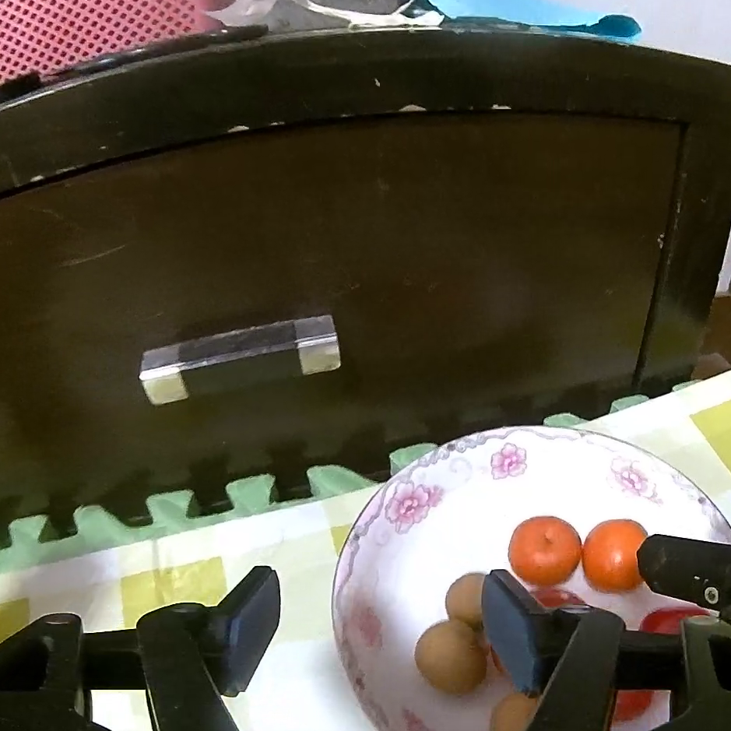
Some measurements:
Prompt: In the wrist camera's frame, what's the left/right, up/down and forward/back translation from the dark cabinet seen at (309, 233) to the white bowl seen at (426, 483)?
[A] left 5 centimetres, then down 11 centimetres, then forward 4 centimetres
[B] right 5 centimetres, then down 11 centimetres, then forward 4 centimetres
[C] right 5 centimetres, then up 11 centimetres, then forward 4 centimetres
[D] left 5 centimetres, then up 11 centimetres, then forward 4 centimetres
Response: B

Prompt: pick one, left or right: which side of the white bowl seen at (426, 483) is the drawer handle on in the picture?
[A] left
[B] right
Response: A

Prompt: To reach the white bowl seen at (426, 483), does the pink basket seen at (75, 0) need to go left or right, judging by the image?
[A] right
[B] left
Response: A

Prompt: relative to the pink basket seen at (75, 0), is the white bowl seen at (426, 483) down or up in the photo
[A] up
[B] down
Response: B

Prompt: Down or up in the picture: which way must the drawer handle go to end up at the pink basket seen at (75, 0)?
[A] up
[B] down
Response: A

